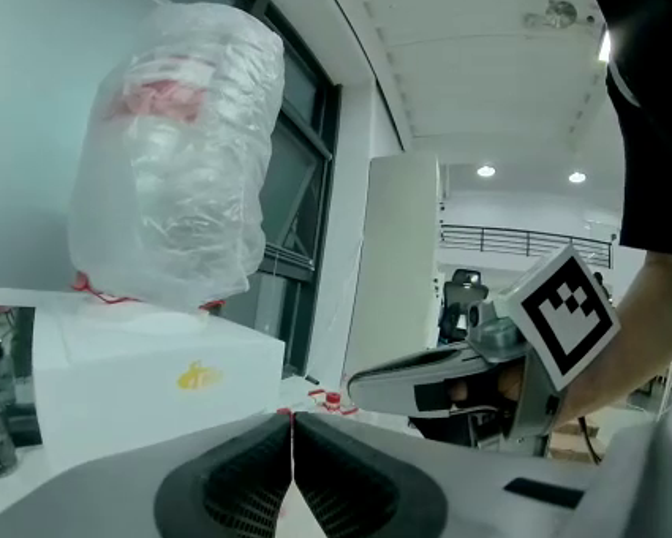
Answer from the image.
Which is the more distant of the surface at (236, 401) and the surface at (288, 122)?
the surface at (288, 122)

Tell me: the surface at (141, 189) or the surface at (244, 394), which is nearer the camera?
the surface at (141, 189)

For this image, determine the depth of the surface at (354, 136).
5.8 feet

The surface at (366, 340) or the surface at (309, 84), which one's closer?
the surface at (366, 340)

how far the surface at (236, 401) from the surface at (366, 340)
4.2 feet

